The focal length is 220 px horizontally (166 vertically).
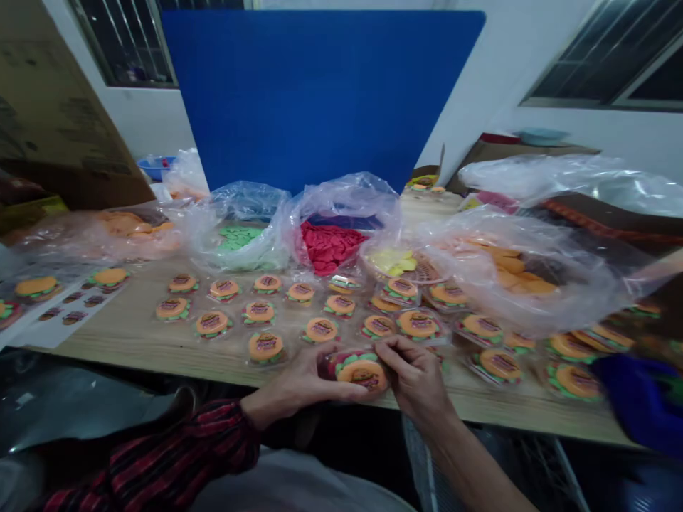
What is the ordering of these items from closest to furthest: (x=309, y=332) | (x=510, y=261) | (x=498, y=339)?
(x=309, y=332)
(x=498, y=339)
(x=510, y=261)

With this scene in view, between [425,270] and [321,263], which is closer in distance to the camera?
[321,263]

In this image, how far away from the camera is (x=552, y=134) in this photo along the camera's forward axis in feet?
5.58

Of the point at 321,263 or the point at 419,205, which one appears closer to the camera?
the point at 321,263

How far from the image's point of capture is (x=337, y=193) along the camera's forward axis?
0.47 m

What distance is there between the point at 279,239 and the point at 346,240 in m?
0.20

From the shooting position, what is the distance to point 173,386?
81.0 cm

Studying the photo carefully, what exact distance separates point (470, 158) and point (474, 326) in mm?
1722

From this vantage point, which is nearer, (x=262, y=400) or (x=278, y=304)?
(x=262, y=400)

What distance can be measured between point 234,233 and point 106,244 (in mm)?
325

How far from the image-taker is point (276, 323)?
440mm

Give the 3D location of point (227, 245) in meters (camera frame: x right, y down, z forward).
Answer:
(-0.340, -0.043, 0.607)

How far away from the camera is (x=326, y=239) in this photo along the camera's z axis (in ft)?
1.99

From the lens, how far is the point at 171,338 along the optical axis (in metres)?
0.36

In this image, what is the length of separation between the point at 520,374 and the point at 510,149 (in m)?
1.85

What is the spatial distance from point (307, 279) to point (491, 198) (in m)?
0.83

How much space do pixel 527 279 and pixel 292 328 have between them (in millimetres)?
619

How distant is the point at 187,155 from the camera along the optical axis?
0.64 meters

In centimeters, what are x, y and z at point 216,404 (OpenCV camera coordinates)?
(-13.7, 21.9, 22.3)

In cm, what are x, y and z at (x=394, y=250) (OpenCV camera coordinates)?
(11.6, -1.6, 56.1)

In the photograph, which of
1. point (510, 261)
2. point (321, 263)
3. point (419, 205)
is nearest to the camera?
point (321, 263)

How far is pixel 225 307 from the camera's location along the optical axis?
0.43 m

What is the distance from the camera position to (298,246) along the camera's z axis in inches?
21.06
